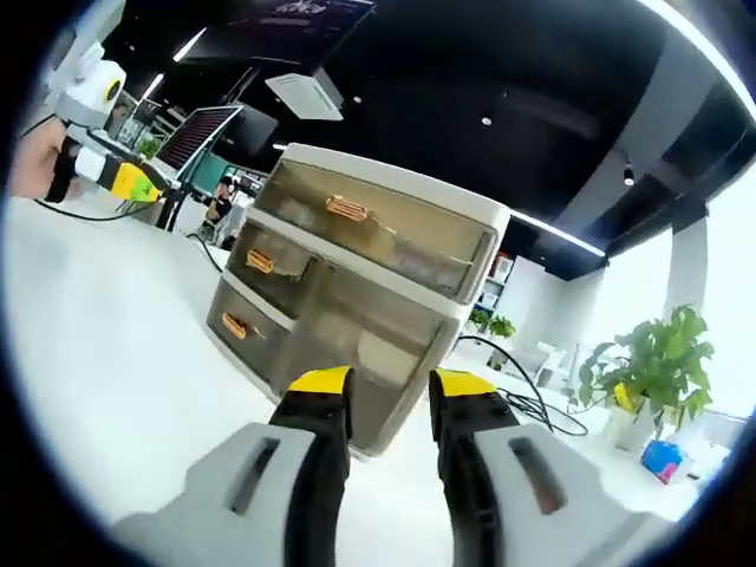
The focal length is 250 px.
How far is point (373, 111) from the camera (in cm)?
304.5
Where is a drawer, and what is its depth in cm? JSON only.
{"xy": [431, 245], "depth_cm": 17.1}
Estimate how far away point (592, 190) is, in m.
2.15
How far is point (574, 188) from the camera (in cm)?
241.7
